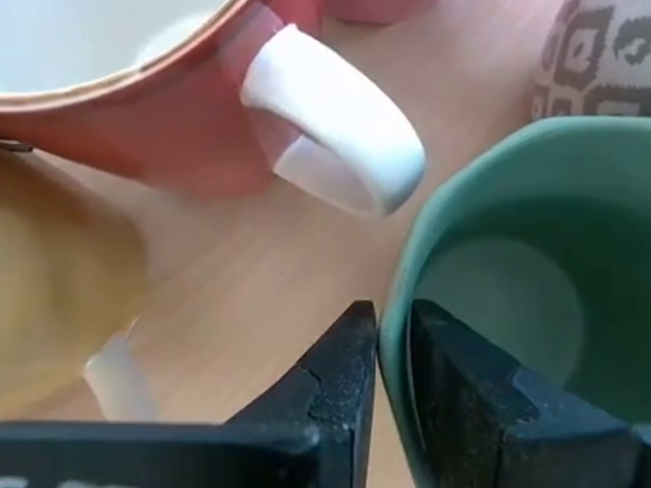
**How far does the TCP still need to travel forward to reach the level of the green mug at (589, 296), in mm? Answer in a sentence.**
The forward distance from the fingertips along the tool axis to the green mug at (589, 296) is 42 mm.

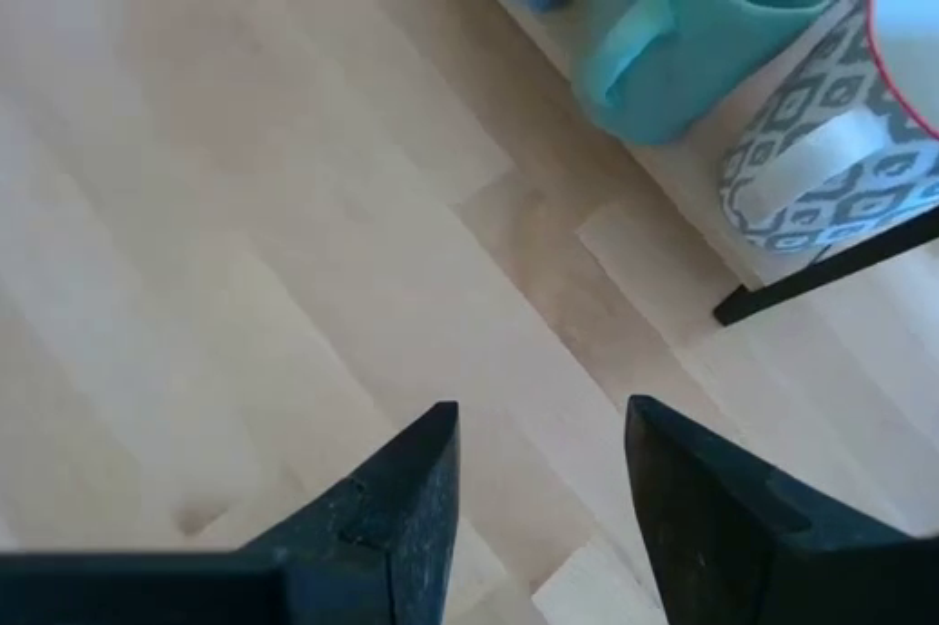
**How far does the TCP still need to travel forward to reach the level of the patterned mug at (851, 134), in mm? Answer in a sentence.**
The forward distance from the fingertips along the tool axis to the patterned mug at (851, 134) is 117 mm.

